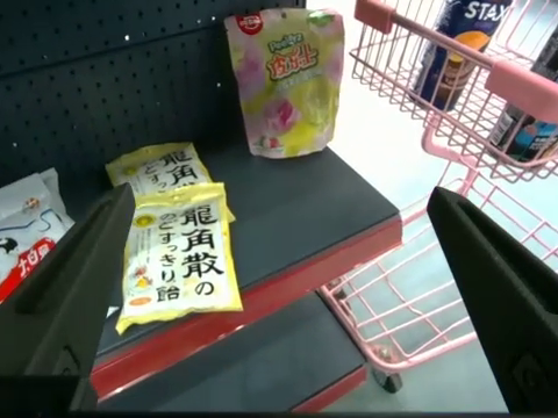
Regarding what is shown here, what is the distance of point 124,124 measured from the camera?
0.542m

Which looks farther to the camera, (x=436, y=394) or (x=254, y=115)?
(x=436, y=394)

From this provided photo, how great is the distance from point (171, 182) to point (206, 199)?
0.196 ft

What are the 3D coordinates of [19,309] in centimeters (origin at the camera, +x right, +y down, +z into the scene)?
(-5.4, 2.1, 7.6)

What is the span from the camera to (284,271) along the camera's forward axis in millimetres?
455

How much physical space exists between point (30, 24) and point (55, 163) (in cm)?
18.1

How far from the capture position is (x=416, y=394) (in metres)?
0.859

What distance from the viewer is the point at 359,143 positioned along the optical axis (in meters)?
1.475

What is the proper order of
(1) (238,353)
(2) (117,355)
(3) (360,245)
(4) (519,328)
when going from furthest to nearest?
1. (1) (238,353)
2. (3) (360,245)
3. (2) (117,355)
4. (4) (519,328)

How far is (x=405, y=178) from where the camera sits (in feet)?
4.487

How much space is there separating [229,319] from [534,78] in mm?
378

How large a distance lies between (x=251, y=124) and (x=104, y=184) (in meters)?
0.233

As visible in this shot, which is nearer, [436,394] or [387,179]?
[436,394]

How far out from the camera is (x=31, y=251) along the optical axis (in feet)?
1.302

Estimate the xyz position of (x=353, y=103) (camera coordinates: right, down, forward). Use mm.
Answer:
(316, -446, 1655)

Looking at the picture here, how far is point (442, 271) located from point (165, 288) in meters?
0.910

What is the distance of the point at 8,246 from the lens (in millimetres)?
397

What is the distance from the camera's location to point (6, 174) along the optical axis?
49.0 centimetres

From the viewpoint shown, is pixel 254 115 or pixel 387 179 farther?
pixel 387 179

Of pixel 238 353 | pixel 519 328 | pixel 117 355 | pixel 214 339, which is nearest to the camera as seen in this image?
pixel 519 328

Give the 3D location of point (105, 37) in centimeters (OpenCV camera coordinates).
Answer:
(-21.6, -21.3, 46.2)

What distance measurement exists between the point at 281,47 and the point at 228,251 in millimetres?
291

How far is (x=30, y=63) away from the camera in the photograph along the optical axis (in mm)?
434
